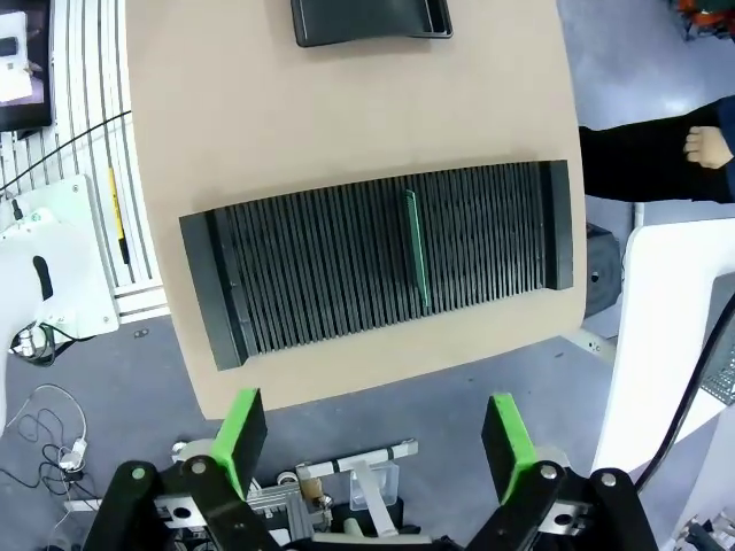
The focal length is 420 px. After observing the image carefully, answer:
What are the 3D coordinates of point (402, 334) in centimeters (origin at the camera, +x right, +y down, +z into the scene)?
(4.7, 6.3, 53.6)

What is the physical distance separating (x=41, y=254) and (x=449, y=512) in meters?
2.10

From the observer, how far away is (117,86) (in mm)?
478

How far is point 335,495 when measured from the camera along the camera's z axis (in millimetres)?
1625

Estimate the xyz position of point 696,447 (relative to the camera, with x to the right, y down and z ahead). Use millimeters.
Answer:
(2521, 1227, 2229)

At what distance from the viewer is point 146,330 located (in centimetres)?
130.7

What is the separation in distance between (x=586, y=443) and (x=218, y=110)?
2.42 m

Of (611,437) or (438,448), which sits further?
(438,448)

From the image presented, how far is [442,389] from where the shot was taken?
1.66 m

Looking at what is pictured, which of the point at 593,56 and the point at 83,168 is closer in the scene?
the point at 83,168

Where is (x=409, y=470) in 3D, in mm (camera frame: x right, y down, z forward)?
(193, 830, 1726)

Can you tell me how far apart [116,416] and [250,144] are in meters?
1.41

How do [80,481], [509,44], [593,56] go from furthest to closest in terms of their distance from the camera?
[593,56], [80,481], [509,44]

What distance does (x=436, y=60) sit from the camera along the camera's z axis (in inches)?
18.09

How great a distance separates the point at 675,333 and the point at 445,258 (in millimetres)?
625

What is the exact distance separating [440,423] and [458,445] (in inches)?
7.26

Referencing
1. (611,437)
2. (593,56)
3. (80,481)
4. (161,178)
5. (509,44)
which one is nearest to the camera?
(161,178)

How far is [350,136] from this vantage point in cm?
46.1

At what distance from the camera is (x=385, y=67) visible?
44.8cm

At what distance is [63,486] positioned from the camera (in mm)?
1347

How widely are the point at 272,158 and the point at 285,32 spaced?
15.6 cm

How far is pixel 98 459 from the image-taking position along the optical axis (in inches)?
53.54

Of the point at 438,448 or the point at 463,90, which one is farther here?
the point at 438,448
